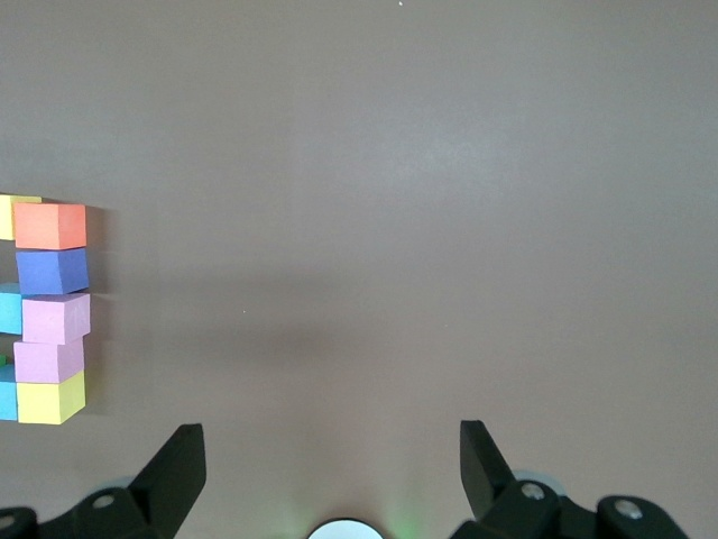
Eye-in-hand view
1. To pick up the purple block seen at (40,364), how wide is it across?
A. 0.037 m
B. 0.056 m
B
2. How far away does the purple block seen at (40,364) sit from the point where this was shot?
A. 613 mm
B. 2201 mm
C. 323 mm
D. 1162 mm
A
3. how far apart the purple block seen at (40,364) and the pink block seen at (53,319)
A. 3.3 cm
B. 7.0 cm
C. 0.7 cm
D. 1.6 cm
B
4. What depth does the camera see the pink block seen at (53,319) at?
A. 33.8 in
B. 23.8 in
B
